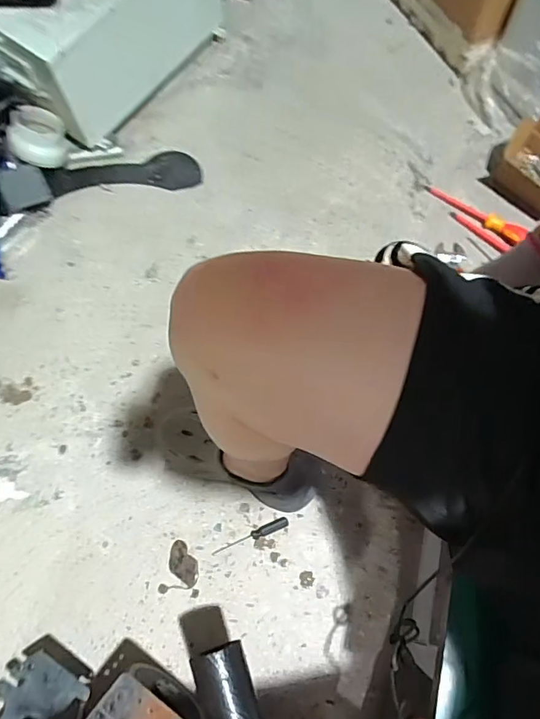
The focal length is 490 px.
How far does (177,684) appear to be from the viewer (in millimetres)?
704

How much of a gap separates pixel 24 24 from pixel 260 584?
3.201ft

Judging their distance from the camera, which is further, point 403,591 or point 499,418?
point 403,591

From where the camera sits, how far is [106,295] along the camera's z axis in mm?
998

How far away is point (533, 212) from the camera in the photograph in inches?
39.46

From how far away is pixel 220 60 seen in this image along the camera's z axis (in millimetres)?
1137

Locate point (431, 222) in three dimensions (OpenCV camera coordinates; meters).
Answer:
(0.335, -0.255, 1.028)

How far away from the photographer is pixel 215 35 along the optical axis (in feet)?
3.720

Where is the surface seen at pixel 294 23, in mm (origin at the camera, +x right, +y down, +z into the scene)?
(65, -675, 1173)

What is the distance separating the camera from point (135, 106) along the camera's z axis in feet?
3.675

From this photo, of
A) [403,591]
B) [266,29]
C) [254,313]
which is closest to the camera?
[254,313]

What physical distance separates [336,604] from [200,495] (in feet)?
1.001

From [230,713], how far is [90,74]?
1056mm

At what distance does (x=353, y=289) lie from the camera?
0.385 metres

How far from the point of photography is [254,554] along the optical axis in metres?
0.805

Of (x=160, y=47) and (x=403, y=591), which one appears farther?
(x=160, y=47)

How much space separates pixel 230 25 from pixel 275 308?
3.231 feet

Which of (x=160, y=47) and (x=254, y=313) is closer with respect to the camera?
(x=254, y=313)

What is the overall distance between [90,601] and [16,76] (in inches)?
36.75

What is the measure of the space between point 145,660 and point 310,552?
1.063 ft

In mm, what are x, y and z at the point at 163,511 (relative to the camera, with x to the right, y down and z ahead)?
(-183, 283, 841)

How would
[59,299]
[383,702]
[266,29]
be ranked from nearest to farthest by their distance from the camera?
1. [383,702]
2. [59,299]
3. [266,29]

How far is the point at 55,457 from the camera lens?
2.920ft
